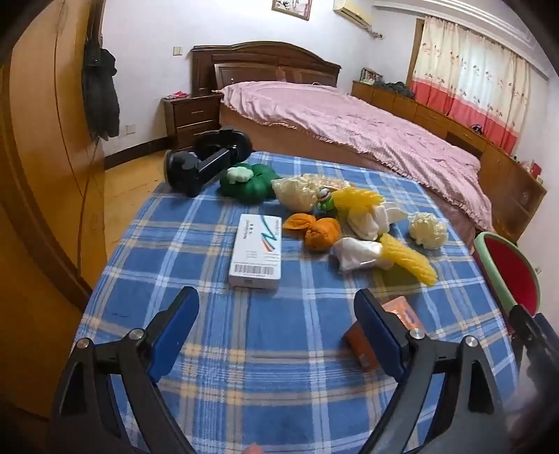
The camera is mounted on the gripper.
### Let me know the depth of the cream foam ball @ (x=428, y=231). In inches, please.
9.9 in

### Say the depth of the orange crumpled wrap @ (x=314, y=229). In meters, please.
0.245 m

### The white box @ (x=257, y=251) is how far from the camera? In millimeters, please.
219 mm

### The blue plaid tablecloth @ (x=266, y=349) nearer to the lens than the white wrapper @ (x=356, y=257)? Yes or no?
yes

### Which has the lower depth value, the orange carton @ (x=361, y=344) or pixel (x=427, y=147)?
the orange carton @ (x=361, y=344)

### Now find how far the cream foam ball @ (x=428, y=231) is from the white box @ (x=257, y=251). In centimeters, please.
23.9 cm

